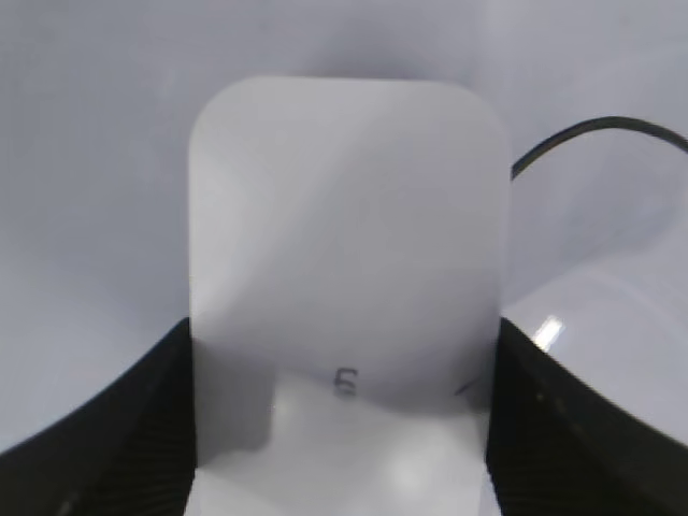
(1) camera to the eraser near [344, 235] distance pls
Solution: The depth of the eraser near [344, 235] is 103 mm.
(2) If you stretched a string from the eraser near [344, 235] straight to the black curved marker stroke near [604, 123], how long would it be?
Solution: A straight line from the eraser near [344, 235] to the black curved marker stroke near [604, 123] would be 85 mm long.
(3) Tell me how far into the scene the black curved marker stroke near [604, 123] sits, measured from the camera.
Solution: The black curved marker stroke near [604, 123] has a depth from the camera of 142 mm.
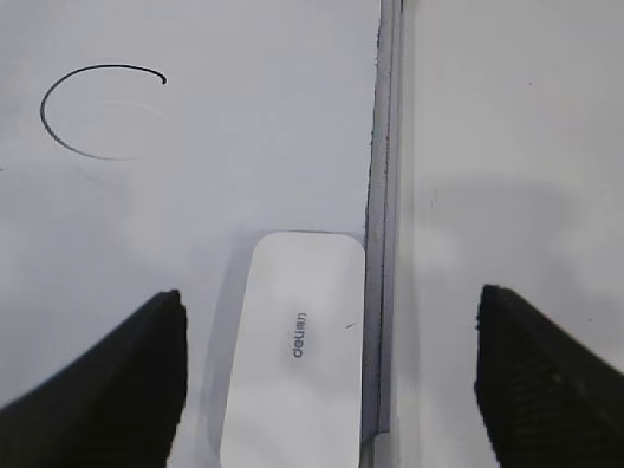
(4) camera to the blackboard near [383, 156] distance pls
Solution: The depth of the blackboard near [383, 156] is 390 mm.
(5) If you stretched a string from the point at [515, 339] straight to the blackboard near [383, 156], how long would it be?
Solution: A straight line from the point at [515, 339] to the blackboard near [383, 156] would be 299 mm long.
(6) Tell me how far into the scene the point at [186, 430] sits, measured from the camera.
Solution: The point at [186, 430] has a depth from the camera of 295 mm.
